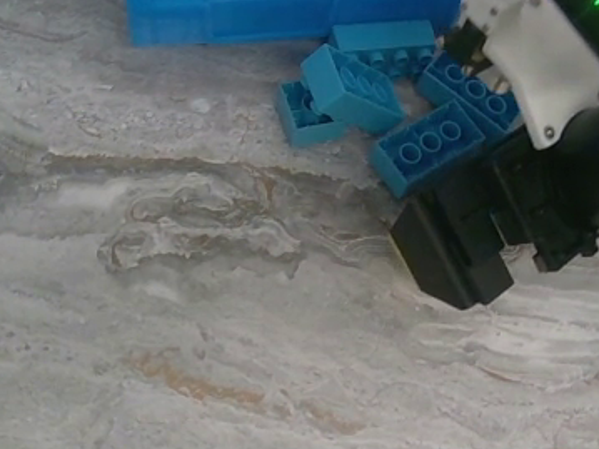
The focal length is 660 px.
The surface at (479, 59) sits two hundred ninety-five millimetres from the camera.
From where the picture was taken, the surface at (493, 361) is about three hundred fifty-six millimetres away.
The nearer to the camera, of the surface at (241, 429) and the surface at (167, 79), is the surface at (241, 429).
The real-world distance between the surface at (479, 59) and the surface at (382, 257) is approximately one hundred twenty-six millimetres.
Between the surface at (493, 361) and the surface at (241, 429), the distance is one hundred forty-four millimetres.
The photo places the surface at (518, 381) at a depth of three hundred fifty-three millimetres.
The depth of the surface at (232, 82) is four hundred seven millimetres.
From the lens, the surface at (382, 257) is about three hundred seventy-three millimetres away.
